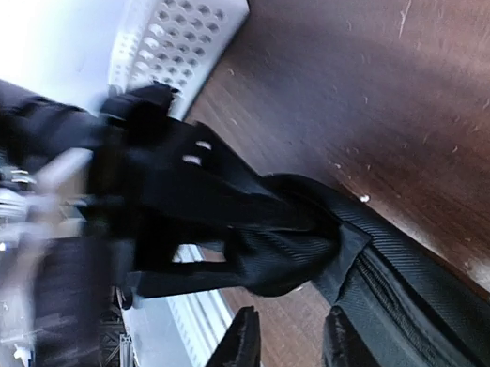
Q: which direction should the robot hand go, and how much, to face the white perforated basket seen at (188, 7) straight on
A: The in-plane displacement between the gripper axis and the white perforated basket seen at (188, 7) amounts to 8.0 centimetres to the left and 10.0 centimetres up.
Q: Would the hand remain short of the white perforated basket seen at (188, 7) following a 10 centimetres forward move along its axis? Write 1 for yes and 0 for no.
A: 1
